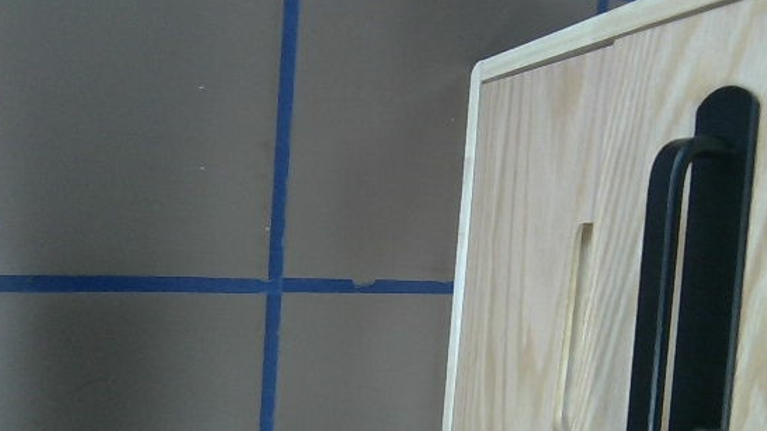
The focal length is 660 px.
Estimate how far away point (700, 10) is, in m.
0.284
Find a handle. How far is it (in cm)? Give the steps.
Position in the image: (719, 152)
Edges: (635, 336), (734, 345)
Size in the image = sqrt((734 - 635)^2 + (345 - 336)^2) = 99 px
Physical size ≈ 3.8 cm
Depth = focal length * physical size / size in the image = 660 * 3.8 / 99 = 25.3 cm
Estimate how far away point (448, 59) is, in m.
0.463
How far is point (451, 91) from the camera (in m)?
0.468
